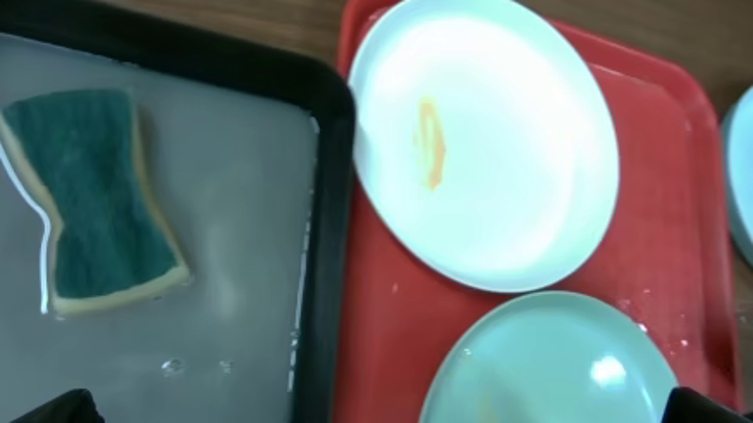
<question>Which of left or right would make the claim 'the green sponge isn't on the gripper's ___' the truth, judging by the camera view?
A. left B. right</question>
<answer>B</answer>
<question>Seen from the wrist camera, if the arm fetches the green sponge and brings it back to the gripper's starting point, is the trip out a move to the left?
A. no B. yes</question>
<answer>B</answer>
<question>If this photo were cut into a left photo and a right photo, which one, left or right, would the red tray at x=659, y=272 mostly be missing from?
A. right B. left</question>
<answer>B</answer>
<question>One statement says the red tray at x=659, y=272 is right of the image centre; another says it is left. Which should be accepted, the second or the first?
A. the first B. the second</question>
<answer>A</answer>
